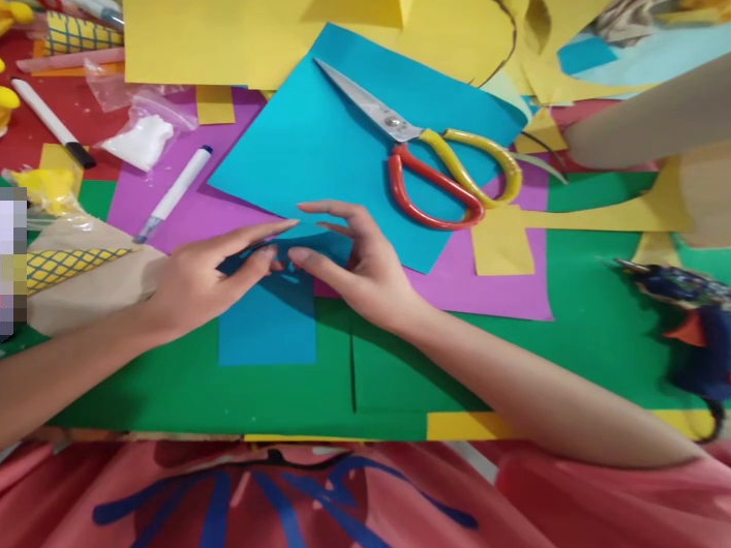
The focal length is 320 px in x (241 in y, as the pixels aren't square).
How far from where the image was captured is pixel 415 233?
30.1 cm

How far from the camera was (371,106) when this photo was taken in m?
0.272

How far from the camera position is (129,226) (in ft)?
0.735

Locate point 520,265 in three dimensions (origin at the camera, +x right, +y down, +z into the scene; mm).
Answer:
(123, -13, 331)

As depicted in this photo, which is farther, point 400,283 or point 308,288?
point 308,288

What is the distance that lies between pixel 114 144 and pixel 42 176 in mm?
65

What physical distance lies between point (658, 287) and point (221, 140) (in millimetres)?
400

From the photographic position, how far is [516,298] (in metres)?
0.325

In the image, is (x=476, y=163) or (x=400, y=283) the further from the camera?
(x=476, y=163)

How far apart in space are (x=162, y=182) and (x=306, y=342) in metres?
0.215

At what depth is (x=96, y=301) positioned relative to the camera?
213mm

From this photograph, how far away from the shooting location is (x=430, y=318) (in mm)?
253

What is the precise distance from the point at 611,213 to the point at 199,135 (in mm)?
374

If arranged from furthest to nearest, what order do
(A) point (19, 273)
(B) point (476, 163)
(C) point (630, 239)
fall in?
(C) point (630, 239) → (B) point (476, 163) → (A) point (19, 273)

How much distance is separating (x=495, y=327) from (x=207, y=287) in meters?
0.242

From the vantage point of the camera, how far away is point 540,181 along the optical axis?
341mm

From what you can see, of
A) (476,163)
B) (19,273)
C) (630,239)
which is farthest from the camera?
(630,239)

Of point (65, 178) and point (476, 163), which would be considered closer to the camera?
point (65, 178)

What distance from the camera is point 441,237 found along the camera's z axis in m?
0.310

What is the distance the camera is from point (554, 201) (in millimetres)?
345

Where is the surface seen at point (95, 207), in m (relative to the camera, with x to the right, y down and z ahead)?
(-0.223, -0.071, 0.215)

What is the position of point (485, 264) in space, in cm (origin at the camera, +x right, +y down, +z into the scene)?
(9.5, -1.4, 32.2)

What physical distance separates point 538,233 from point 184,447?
37.2 centimetres
